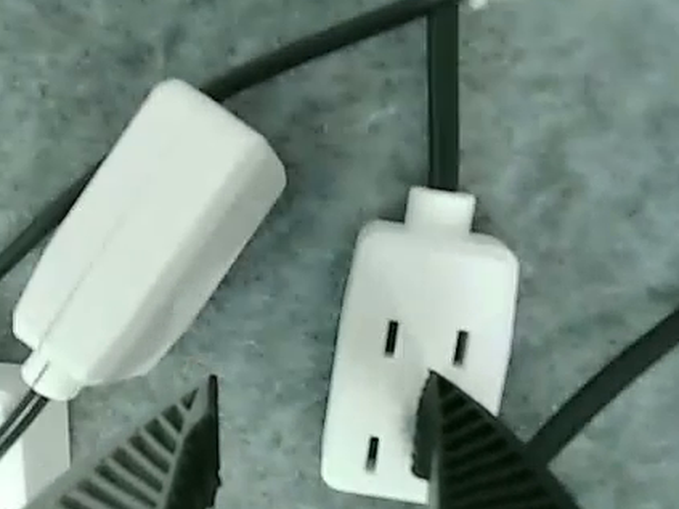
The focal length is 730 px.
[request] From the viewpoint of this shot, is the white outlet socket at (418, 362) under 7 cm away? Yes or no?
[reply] No
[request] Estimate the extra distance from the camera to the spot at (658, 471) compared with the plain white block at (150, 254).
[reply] by 3.6 cm
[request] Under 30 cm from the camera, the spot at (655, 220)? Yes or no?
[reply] Yes
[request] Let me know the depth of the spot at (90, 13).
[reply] I'd estimate 12.0 cm.
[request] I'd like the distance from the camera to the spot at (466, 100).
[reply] Its depth is about 11.8 cm.
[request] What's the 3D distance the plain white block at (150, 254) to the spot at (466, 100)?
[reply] The distance is about 5.5 cm.
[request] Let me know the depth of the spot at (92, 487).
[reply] I'd estimate 9.1 cm.
